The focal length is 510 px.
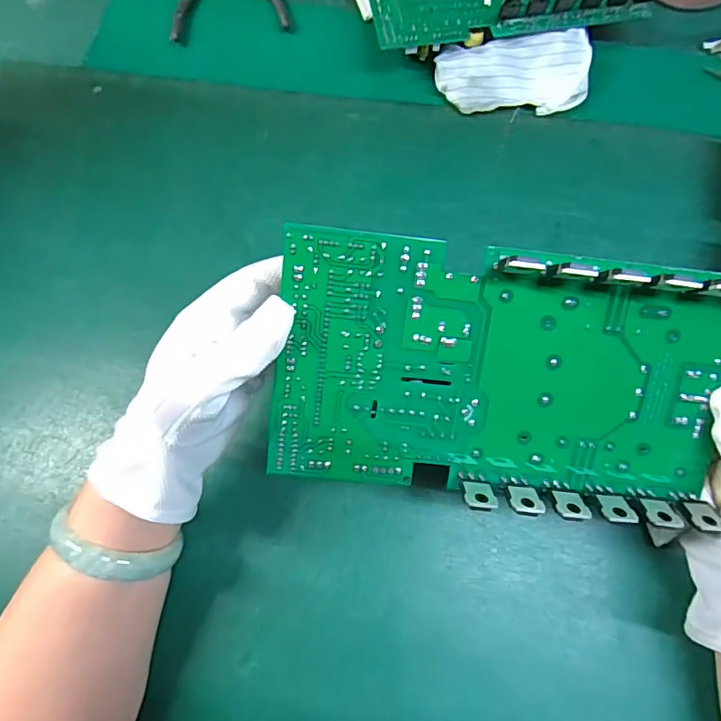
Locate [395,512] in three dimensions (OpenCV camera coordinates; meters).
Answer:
(0.024, 0.103, 0.344)

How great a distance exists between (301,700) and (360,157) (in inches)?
15.32

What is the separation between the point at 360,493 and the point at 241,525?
82 millimetres

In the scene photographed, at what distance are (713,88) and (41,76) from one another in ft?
1.953

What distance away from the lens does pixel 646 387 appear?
0.837ft

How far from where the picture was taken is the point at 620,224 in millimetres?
399

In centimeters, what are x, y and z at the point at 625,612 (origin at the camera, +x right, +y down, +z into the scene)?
(16.7, 15.9, 31.9)

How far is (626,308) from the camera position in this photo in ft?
0.805

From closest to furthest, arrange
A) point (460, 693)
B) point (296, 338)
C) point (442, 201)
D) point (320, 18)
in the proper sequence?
point (296, 338), point (460, 693), point (442, 201), point (320, 18)

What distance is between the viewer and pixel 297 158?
0.425 metres

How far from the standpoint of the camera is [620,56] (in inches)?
17.39

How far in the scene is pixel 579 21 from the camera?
419 millimetres

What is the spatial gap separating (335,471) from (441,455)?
0.182 ft

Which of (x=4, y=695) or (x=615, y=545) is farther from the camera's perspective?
(x=615, y=545)

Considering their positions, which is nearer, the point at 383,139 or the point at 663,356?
the point at 663,356

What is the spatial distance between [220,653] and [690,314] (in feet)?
1.079

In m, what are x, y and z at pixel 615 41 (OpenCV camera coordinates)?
(0.224, -0.281, 0.444)

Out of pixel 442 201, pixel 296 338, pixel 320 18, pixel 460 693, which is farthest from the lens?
pixel 320 18

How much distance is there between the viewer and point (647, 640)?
0.313 meters

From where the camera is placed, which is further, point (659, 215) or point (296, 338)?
point (659, 215)

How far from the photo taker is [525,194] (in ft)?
1.346

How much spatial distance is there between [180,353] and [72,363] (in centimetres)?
17.9

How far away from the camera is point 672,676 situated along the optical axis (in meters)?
0.305
